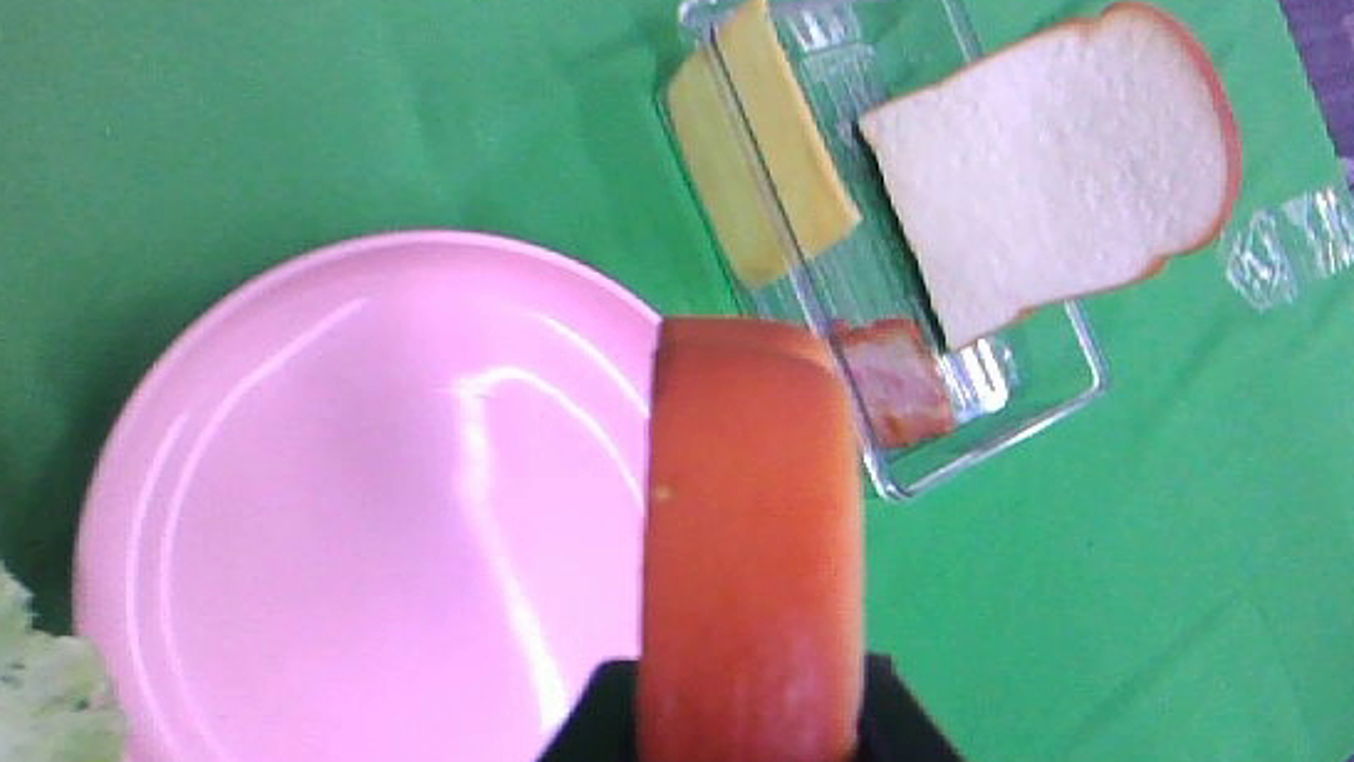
Input: Teleop here, how wide is the bread @ (x=1070, y=162) so I can set the jaws, in inches?
Output: around 5.2 inches
Input: When you look at this picture and think about how far things are from the camera, which would you say is nearer, the lettuce or the bread @ (x=1070, y=162)?
Output: the lettuce
Input: How far apart, point to point, are the lettuce @ (x=30, y=706) and the bread @ (x=1070, y=162), in inches?
Output: around 15.0 inches
